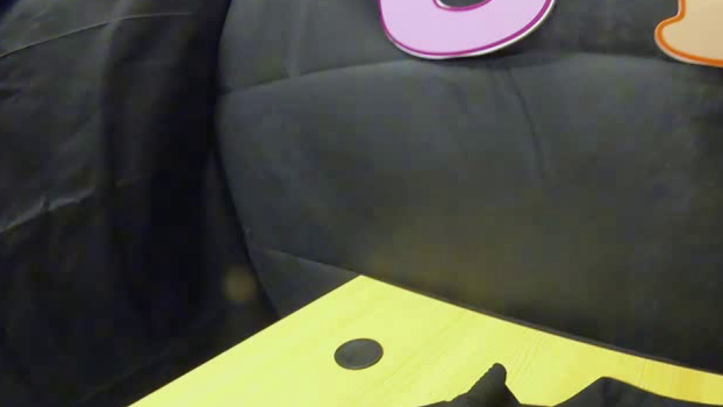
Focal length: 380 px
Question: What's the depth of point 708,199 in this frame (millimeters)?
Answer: It's roughly 234 mm from the lens.

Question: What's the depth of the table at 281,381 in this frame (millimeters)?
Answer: It's roughly 312 mm from the lens.

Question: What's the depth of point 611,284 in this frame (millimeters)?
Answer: It's roughly 313 mm from the lens.

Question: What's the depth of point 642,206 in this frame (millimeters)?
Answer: It's roughly 283 mm from the lens.

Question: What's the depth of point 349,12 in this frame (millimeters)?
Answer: It's roughly 498 mm from the lens.

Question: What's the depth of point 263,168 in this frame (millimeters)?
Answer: It's roughly 697 mm from the lens.

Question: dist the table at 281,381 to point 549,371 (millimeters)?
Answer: Around 246 mm, point to point.

